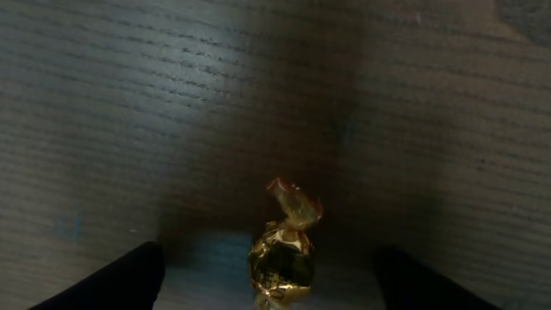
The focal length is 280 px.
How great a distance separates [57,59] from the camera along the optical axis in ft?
0.269

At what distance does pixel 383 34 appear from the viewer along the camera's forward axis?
7.7 cm

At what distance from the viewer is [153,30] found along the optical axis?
0.080 metres

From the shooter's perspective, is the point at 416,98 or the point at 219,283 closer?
the point at 416,98

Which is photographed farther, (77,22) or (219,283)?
(219,283)

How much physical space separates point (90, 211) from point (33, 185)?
0.020 m

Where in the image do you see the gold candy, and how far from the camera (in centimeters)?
[282,253], 8.1 centimeters

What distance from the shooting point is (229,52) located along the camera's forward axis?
80 millimetres

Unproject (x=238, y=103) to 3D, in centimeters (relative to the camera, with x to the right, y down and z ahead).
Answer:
(-1.1, -1.6, 8.4)

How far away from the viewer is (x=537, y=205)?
90 mm

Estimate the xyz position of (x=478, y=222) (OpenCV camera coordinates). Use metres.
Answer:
(0.067, 0.021, 0.092)

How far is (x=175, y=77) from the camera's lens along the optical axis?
83 mm

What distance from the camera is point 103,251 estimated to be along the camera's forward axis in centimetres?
10.0

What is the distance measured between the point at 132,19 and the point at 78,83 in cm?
2.5

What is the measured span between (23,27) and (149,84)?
3.8 centimetres

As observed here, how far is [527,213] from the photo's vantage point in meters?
0.090
